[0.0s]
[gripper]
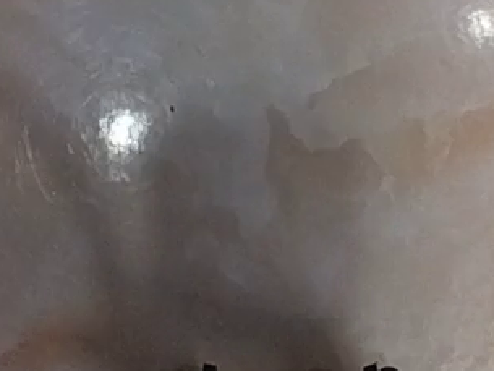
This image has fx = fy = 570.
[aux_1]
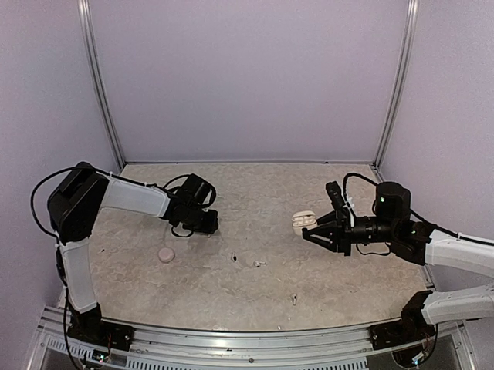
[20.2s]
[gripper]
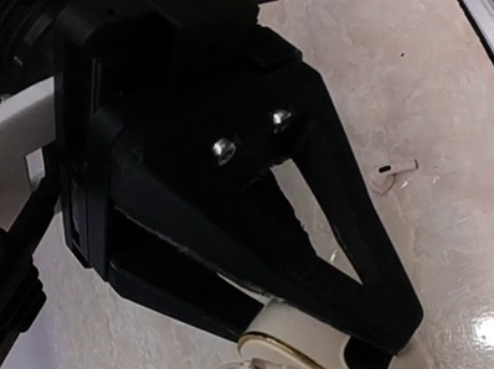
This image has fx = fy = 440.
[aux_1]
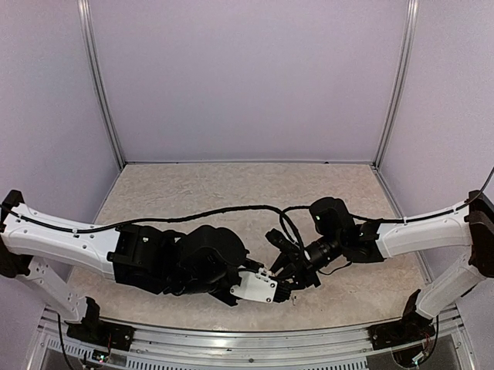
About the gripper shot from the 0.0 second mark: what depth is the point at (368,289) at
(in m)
about 0.106 meters
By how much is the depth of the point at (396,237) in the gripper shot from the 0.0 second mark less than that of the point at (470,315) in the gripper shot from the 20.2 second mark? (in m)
0.118 meters
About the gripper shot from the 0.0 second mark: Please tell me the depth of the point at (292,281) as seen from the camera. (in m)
about 0.105 meters
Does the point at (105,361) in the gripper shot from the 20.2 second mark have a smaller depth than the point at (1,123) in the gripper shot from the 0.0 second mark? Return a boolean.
false
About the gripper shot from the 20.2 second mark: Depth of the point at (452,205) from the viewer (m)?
about 0.240 meters
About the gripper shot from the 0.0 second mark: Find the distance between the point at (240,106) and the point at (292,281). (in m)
about 0.033 meters
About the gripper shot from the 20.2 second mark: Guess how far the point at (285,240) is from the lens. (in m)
about 0.094 meters
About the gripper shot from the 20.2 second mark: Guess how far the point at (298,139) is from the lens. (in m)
about 0.119 meters
